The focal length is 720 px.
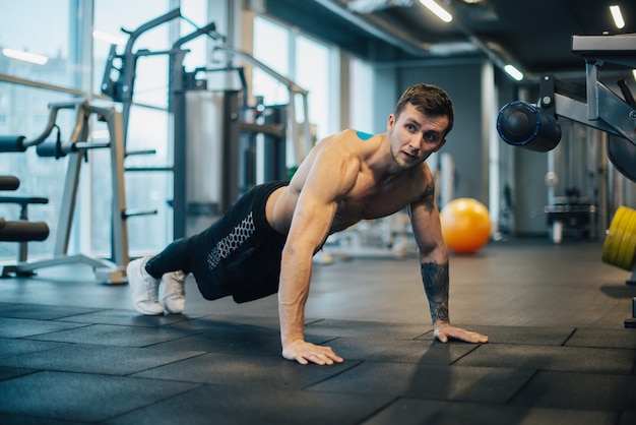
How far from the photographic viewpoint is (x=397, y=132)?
2.19m

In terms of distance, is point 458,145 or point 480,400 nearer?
point 480,400

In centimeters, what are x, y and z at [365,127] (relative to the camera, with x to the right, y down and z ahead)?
(82, -147, 1248)

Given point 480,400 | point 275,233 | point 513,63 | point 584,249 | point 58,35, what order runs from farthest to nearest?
point 513,63 > point 584,249 > point 58,35 > point 275,233 > point 480,400

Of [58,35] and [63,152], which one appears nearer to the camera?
[63,152]

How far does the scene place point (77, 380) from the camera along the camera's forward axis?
1.92 meters

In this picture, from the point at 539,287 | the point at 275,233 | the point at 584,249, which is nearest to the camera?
the point at 275,233

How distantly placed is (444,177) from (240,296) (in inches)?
310

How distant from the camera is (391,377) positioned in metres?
1.93

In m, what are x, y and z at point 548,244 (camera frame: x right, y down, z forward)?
(3.37, 0.47, 10.59)

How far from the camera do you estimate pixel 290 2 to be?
9.53m

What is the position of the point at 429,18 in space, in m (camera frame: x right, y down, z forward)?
(1.63, -2.84, 10.62)

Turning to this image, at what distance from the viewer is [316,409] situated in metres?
1.61

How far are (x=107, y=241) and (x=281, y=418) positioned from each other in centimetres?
594

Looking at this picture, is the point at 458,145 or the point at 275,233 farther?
the point at 458,145

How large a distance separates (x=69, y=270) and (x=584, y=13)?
7.75 meters

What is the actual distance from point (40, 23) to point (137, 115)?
143 centimetres

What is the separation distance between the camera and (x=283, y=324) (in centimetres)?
216

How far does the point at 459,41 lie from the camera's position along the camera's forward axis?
11695mm

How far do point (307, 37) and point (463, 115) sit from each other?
130 inches

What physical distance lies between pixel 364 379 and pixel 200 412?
493 millimetres

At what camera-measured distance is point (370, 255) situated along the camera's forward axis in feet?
25.6

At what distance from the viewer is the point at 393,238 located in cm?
934
